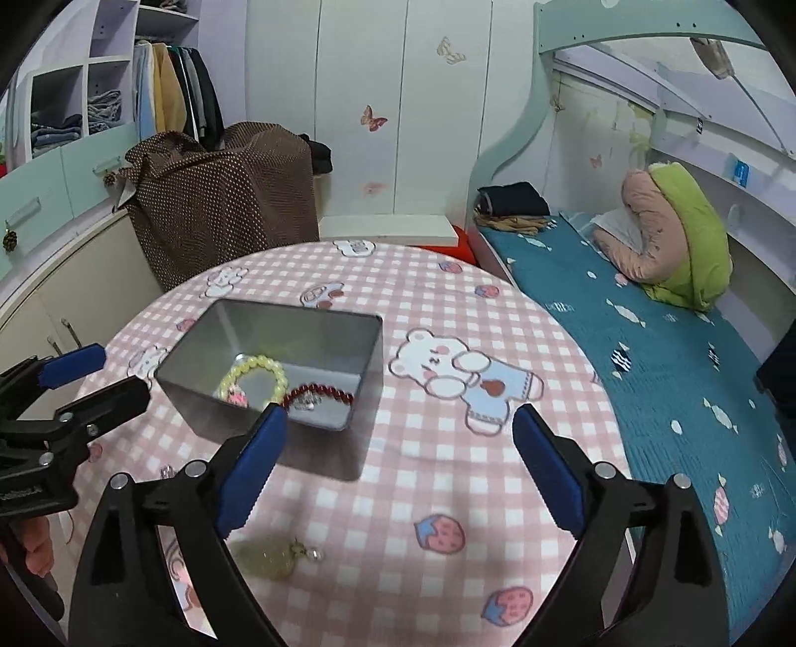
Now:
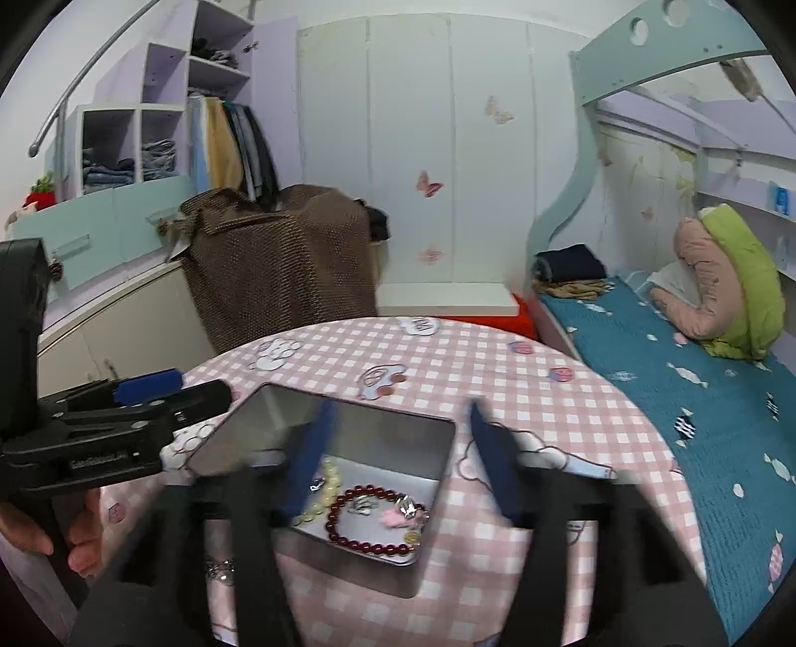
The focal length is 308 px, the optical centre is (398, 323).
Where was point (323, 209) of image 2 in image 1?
[266, 144]
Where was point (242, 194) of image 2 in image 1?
[186, 136]
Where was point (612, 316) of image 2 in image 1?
[552, 251]
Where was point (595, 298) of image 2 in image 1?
[536, 233]
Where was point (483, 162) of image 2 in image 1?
[430, 99]
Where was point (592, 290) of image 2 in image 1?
[533, 225]
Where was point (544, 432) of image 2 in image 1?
[468, 339]
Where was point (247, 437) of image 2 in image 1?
[204, 350]
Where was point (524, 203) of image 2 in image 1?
[469, 139]
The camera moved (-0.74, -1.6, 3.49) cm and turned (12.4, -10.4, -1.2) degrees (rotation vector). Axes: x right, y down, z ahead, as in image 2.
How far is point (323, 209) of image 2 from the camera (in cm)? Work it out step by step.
In image 1: (266, 144)
Lens distortion: too large to triangulate
Estimated depth ≈ 89.5 cm
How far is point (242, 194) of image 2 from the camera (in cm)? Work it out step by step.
In image 1: (186, 136)
Lens distortion: too large to triangulate
Estimated depth ≈ 102.4 cm
